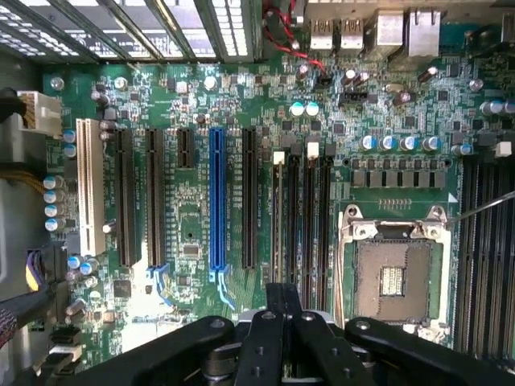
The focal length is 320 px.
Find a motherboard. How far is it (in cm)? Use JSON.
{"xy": [212, 182], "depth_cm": 20.2}
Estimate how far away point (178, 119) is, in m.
0.206
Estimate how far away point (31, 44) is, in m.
0.174
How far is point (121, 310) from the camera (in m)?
0.217
